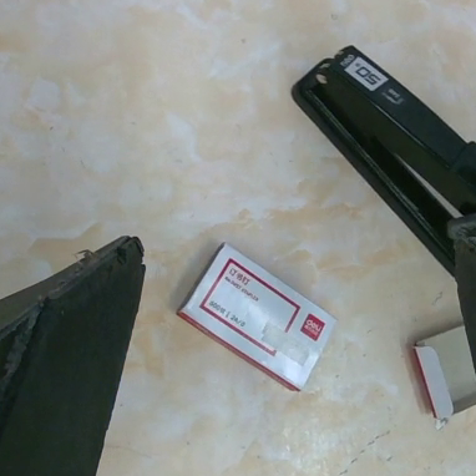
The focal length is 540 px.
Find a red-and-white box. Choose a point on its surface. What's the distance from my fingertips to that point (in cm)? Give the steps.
Where the fingertips would meet: pixel (297, 252), depth ≈ 14.9 cm
Red-and-white box: pixel (243, 307), depth ≈ 24.9 cm
Ahead = object depth - fingertip depth = 24.9 - 14.9 = 10.0 cm
Right of the fingertips ≈ -2.5 cm
Down from the fingertips ≈ 3.9 cm
Straight-line distance = √(ahead² + right² + down²) = √(10.0² + (-2.5)² + 3.9²) = 11.0 cm
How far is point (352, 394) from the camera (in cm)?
27.1
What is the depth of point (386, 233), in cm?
30.3
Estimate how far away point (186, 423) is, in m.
0.238
